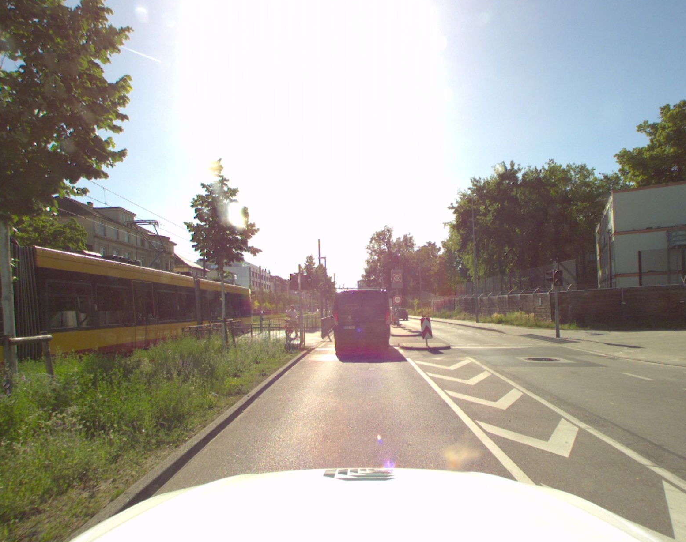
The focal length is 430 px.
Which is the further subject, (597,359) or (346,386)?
(597,359)

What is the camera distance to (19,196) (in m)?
5.05

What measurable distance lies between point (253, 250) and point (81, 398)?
948 centimetres

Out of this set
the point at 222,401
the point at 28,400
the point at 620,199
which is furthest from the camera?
the point at 620,199

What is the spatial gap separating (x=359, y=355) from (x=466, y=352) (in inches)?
134

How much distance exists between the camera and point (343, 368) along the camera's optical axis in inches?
414

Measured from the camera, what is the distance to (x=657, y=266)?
27399 millimetres

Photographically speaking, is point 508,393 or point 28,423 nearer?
point 28,423

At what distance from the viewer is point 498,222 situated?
41.1 m

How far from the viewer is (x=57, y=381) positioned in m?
5.46

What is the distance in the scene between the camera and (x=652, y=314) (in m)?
21.4

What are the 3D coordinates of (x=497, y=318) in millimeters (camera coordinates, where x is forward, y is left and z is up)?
(30508, -11231, -3409)

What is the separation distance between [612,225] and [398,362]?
87.9ft

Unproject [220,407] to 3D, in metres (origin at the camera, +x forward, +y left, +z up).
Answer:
(6.27, 1.81, -2.01)

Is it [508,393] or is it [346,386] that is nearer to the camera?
[508,393]

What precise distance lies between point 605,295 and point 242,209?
768 inches

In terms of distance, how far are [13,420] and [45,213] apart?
2.35 metres

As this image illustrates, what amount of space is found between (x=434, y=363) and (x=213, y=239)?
25.0 feet

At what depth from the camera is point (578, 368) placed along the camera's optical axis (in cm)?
1004

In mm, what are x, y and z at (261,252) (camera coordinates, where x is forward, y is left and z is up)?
(14782, 2762, 579)

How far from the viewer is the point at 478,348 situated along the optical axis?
14840mm

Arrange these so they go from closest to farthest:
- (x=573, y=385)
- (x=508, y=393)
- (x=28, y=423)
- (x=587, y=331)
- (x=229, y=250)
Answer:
1. (x=28, y=423)
2. (x=508, y=393)
3. (x=573, y=385)
4. (x=229, y=250)
5. (x=587, y=331)

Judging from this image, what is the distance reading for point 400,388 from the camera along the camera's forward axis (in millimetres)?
7794
